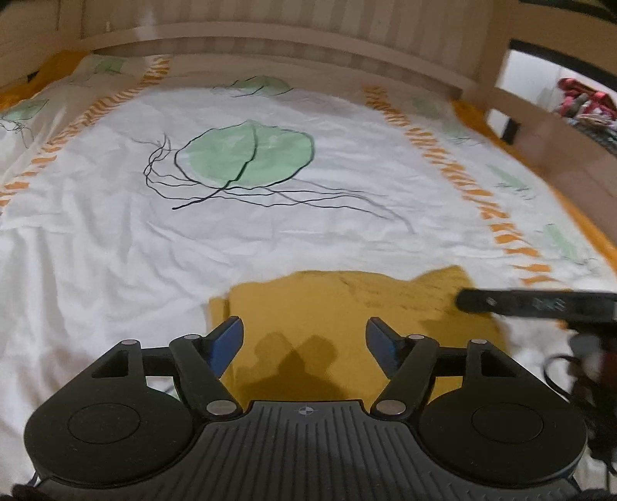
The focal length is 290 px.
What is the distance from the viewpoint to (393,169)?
0.444 meters

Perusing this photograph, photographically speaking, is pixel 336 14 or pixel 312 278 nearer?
pixel 312 278

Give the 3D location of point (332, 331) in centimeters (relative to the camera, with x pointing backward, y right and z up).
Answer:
(-20.1, 1.9, -5.3)

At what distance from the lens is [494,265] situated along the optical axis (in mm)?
304

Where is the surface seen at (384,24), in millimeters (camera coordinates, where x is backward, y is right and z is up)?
(-831, 316, 929)

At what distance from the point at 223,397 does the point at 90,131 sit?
23.71 inches

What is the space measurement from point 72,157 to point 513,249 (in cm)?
70.2

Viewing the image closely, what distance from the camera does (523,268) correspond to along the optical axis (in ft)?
1.001

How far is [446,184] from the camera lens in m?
0.450

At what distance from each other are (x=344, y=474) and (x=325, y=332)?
15.9cm

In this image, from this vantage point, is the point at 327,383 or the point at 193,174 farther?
the point at 193,174

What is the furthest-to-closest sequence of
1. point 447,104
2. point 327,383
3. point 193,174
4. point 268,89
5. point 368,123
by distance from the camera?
point 447,104
point 268,89
point 368,123
point 193,174
point 327,383

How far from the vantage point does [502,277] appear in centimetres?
28.8

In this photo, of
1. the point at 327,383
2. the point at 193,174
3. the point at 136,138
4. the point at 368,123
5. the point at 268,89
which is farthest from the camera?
the point at 268,89

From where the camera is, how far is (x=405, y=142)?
585 mm

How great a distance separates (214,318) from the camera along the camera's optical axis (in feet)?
0.640

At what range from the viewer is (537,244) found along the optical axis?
36.5 centimetres

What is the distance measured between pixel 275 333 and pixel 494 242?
330 mm

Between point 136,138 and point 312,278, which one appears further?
point 136,138

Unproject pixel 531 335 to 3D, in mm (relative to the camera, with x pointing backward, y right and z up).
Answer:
(-213, 226, -78)

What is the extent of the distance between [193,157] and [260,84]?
1.726 feet

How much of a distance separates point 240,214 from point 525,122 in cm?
109.9

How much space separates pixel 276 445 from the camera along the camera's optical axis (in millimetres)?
49
